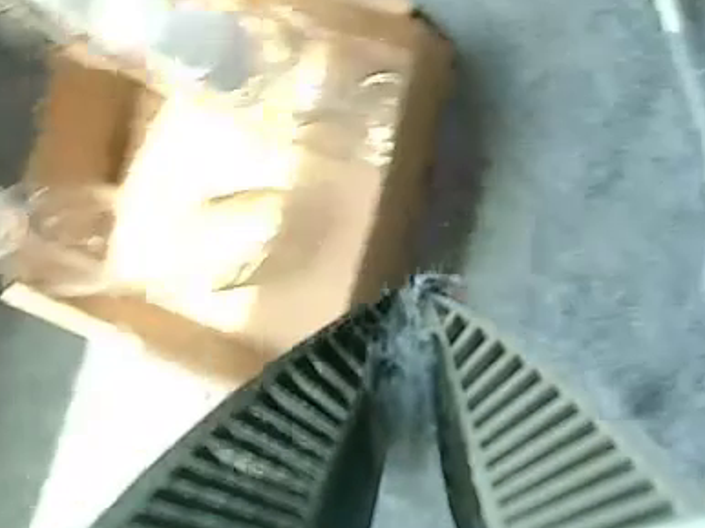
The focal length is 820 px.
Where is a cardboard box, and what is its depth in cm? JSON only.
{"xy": [172, 154], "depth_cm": 35.7}
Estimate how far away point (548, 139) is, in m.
0.297
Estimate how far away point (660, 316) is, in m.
0.278
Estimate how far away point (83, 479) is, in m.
0.361
